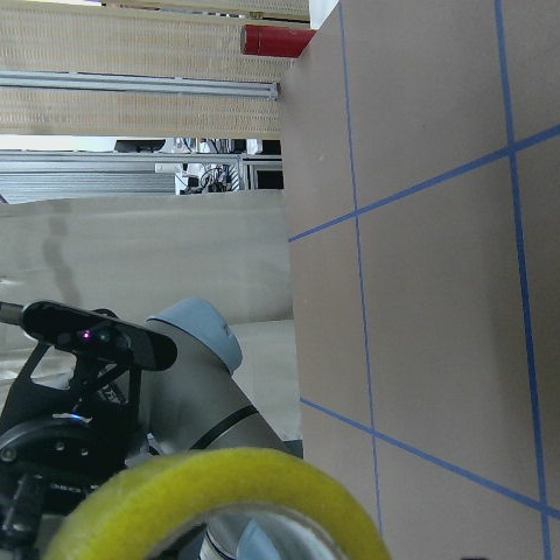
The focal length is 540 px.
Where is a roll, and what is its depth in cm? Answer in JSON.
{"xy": [153, 502], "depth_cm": 18.4}
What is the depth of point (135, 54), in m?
1.69
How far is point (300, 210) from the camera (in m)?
1.29
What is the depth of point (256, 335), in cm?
189.8
